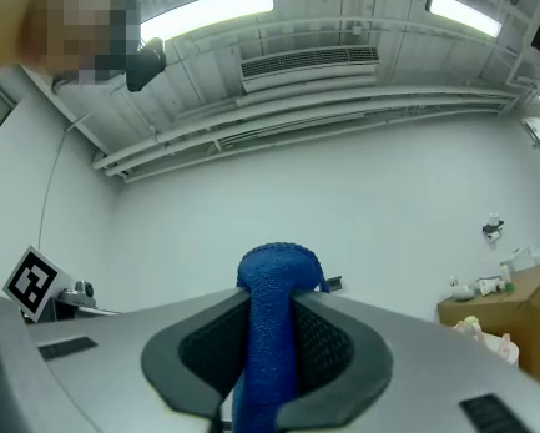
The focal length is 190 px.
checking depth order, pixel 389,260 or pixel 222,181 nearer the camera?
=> pixel 389,260
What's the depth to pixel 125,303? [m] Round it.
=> 1.6 metres
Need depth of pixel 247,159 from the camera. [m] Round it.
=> 2.0 metres
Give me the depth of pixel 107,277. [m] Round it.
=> 1.7 metres
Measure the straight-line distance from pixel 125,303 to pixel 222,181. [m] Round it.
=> 1.6 metres
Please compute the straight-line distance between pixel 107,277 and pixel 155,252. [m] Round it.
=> 0.7 metres
